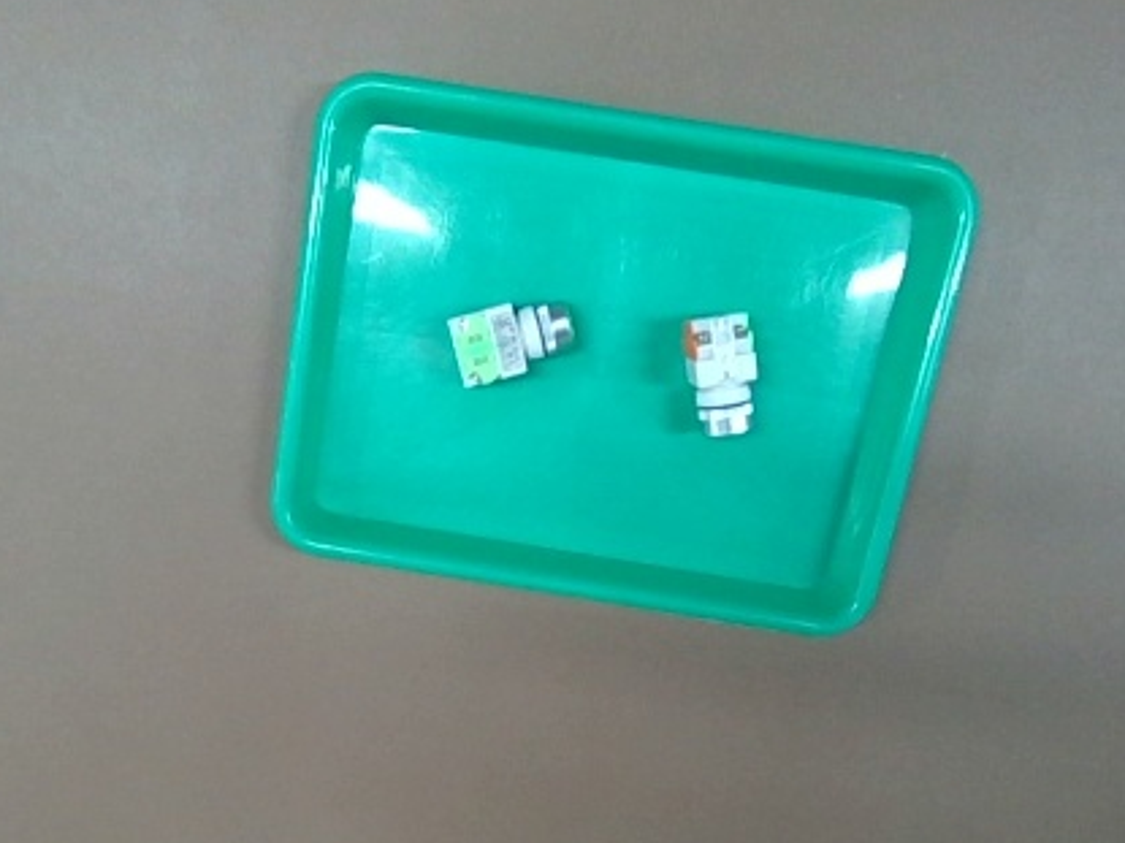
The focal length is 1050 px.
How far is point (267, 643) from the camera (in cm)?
63.1
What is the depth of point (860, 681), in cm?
61.4
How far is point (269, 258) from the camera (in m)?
0.573
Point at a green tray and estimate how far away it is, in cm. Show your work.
Pixel: (570, 481)
Endpoints: (296, 309), (928, 404)
Size in pixels = √((928 - 296)² + (404 - 309)²) = 639 px
Actual size ≈ 33.8 cm
Depth = focal length × actual size / size in pixels = 1050 × 33.8 / 639 = 55.5 cm
